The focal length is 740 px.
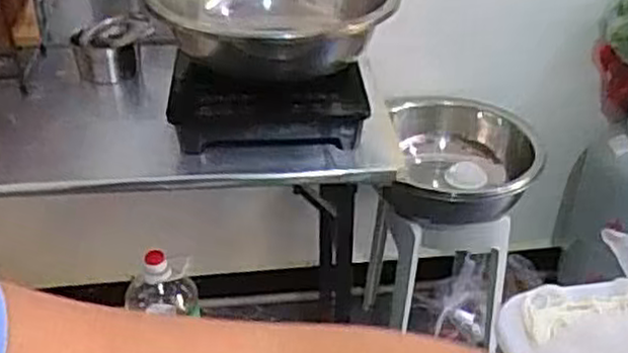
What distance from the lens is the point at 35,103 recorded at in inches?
54.68

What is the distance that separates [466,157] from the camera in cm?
168.9

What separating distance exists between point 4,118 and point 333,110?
577mm

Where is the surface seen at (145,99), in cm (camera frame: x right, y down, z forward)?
(-31.2, -13.9, 141.2)

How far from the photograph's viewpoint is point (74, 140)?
1337 mm

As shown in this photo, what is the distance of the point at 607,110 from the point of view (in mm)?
1845

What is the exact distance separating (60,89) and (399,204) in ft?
2.27

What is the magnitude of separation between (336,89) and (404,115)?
1.846 ft

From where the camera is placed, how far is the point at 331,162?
4.004 ft

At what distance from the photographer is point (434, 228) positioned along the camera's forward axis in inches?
59.67

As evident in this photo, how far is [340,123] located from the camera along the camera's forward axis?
3.966ft

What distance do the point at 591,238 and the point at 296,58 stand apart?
41.16 inches

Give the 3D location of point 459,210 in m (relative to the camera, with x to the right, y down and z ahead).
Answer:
(0.293, 0.071, 1.482)

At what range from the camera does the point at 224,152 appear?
1216 millimetres

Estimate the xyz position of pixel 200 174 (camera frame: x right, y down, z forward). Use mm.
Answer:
(-176, -1, 1171)

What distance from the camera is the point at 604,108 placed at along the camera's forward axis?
72.51 inches

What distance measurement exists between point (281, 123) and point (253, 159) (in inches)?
2.90

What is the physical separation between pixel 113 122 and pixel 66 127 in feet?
0.28
